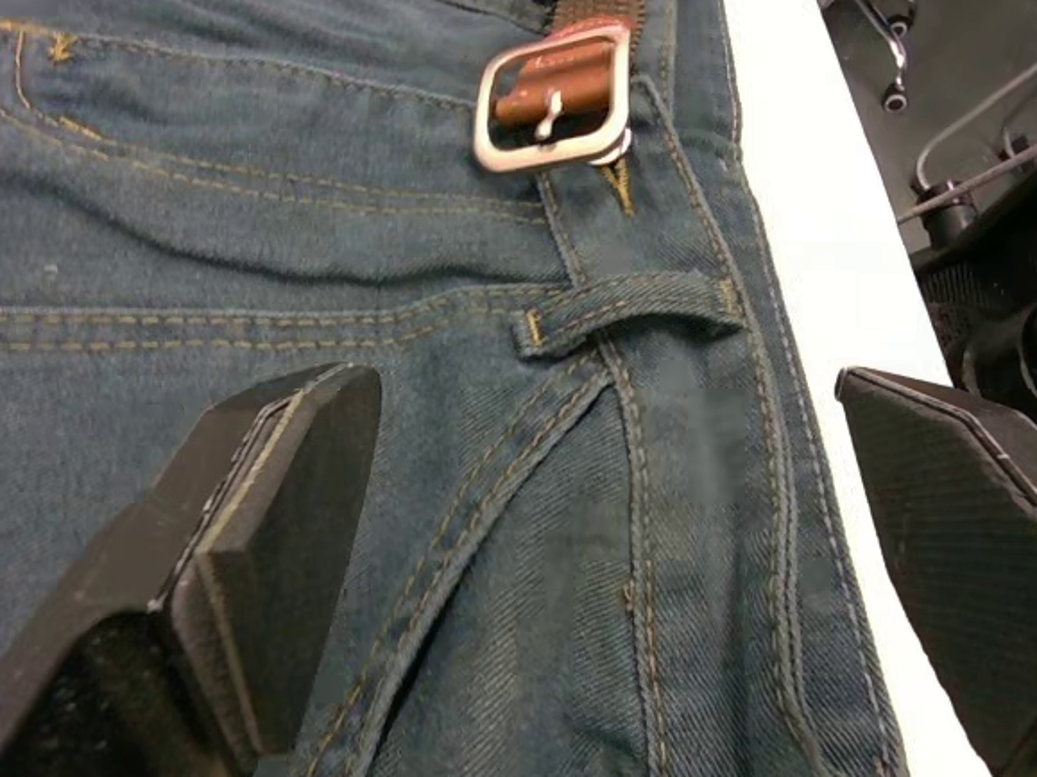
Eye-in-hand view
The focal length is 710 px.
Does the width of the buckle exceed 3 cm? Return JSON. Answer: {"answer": true}
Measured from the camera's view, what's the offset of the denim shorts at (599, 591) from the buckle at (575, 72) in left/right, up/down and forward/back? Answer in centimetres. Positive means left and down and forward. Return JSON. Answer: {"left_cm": -0.4, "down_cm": 12.1, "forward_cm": -5.3}
